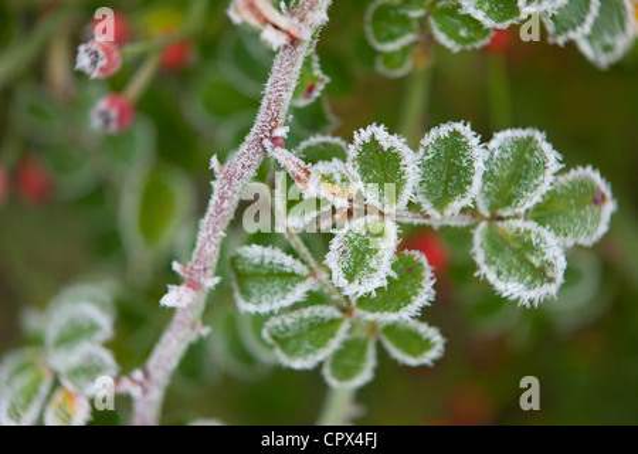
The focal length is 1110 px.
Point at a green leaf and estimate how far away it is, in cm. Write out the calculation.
Position in the image: (519, 260)
Endpoints: (475, 231), (559, 285)
Size in pixels = √((559 − 475)² + (285 − 231)²) = 100 px
Actual size ≈ 1.5 cm
Depth = focal length × actual size ÷ size in pixels = 1110 × 1.5 ÷ 100 = 16.6 cm
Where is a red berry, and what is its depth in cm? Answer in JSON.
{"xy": [98, 58], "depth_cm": 17.5}
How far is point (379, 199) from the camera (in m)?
0.164
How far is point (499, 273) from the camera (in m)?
0.169
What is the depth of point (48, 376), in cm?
20.1
